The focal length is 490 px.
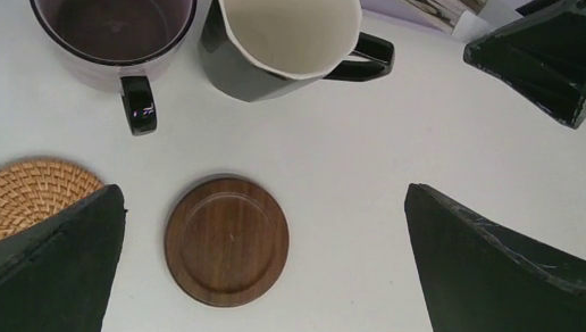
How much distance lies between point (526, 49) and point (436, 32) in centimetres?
17.1

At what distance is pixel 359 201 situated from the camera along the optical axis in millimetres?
391

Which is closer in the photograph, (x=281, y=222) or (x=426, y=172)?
(x=281, y=222)

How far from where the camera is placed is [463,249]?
0.11m

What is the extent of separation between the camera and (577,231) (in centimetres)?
46.5

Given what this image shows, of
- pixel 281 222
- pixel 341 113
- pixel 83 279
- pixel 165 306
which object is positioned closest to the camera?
pixel 83 279

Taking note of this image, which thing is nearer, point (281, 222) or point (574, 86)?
point (574, 86)

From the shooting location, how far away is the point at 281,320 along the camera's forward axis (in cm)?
36.2

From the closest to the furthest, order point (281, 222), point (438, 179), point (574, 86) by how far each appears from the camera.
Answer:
point (574, 86)
point (281, 222)
point (438, 179)

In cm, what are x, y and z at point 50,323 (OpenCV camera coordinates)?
(-4.9, 3.2, 9.8)

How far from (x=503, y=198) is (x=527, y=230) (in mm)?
37

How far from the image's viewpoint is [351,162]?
391 mm

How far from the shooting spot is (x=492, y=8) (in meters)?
0.29

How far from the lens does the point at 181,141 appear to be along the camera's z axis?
34.6 cm

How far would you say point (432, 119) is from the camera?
0.42m

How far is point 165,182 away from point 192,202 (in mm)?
24

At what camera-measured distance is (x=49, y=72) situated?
318mm

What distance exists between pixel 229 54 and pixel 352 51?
0.243 ft

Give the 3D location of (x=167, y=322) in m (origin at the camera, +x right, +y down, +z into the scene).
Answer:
(-0.086, 0.106, 0.334)

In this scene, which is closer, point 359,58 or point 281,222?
point 359,58

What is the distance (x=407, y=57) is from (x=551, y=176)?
0.589 ft

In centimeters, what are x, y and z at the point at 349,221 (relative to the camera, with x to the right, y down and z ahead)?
(4.3, 4.2, 38.7)

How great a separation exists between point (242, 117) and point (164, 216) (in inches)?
3.60
